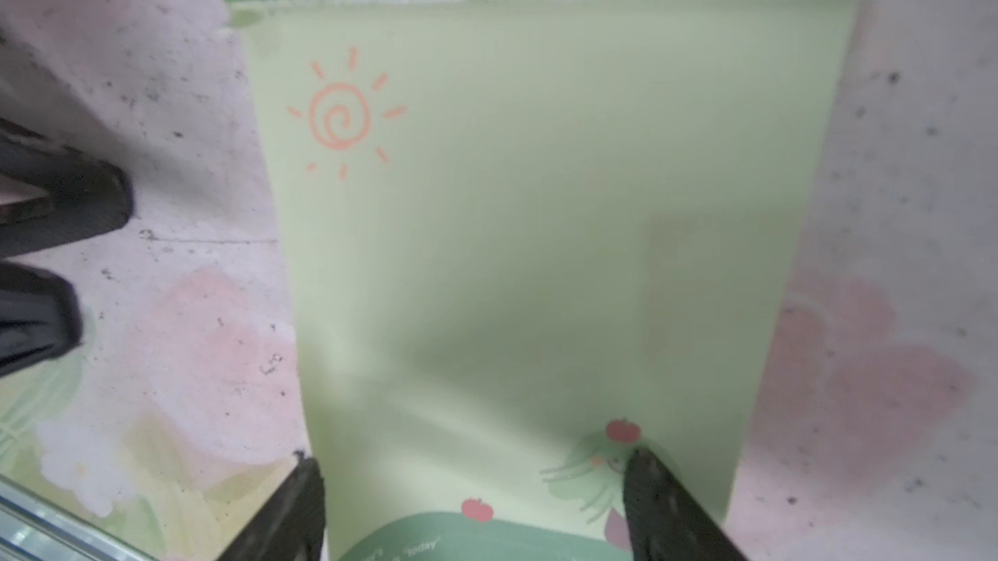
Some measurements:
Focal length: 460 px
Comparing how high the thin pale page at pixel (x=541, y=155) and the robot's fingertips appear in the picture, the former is higher.
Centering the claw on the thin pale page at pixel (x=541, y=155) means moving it 1.1 centimeters to the right and 6.4 centimeters up.
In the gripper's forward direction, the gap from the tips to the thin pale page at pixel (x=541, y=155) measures 0.8 centimeters.
